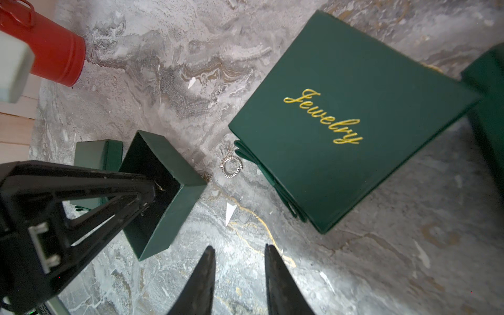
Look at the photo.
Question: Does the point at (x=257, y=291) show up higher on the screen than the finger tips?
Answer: no

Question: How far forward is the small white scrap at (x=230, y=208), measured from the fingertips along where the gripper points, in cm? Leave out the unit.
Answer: 5.8

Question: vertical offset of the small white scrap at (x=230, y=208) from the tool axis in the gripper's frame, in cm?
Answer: down 2.1

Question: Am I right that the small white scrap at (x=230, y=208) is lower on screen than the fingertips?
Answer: no

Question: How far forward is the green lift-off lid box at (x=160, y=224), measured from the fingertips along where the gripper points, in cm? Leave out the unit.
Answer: 4.8

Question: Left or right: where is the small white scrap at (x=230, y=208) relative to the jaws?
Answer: left

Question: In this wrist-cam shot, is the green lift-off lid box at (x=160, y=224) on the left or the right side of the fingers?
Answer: left

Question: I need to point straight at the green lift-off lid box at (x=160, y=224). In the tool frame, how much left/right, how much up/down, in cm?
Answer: left 7.1; down 3.0

